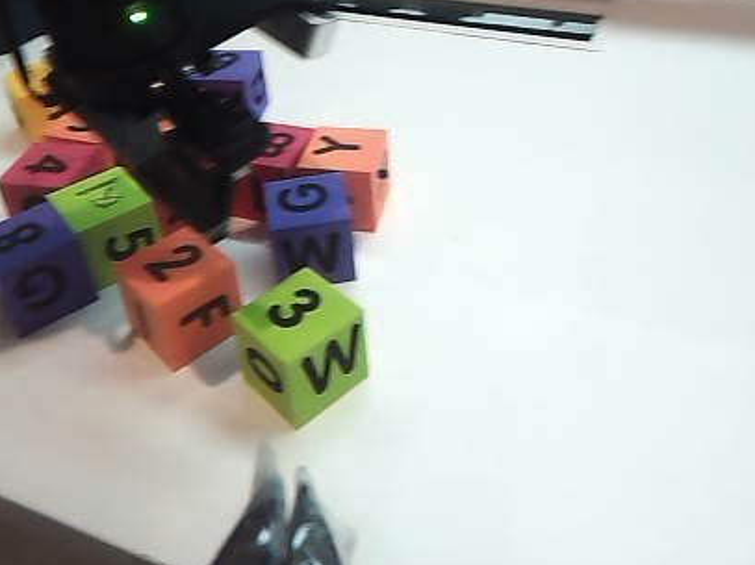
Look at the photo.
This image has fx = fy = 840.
The horizontal offset in the image from the tool tip to the orange block @ (179,284) is 0.099 m left.
Measured from the fingertips, the lime green block @ (303,339) is 0.330 m away.
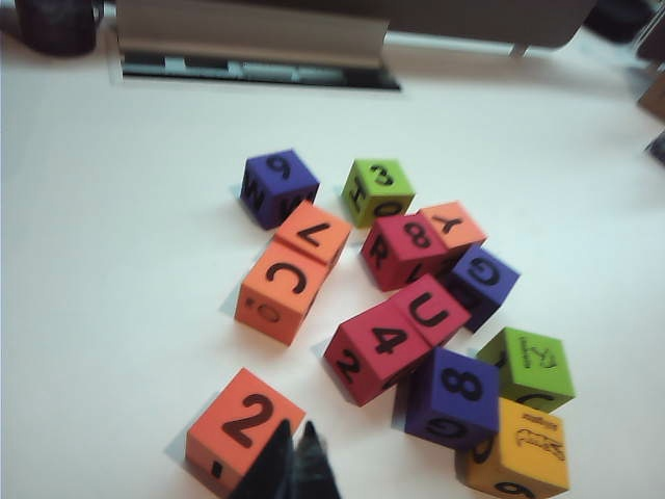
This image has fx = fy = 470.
The horizontal offset in the image from the tool tip to the orange block @ (230,436) is 0.056 m left.
Measured from the fingertips, the lime green block @ (530,359) is 0.321 m away.
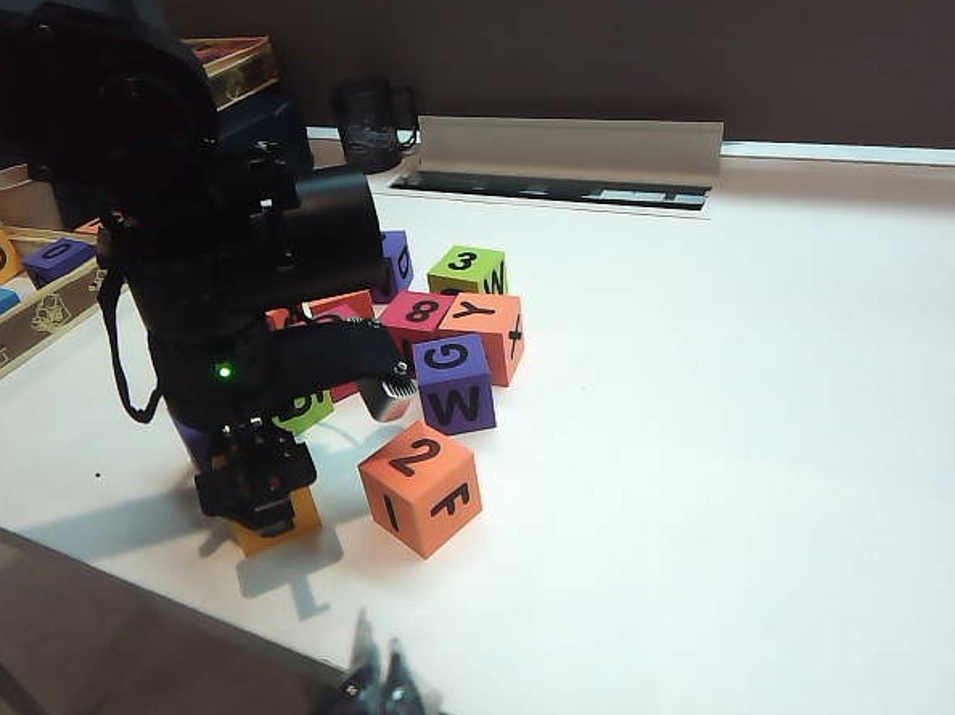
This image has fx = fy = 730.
Measured from the fingertips, the orange block @ (420,482) is 0.323 m away.
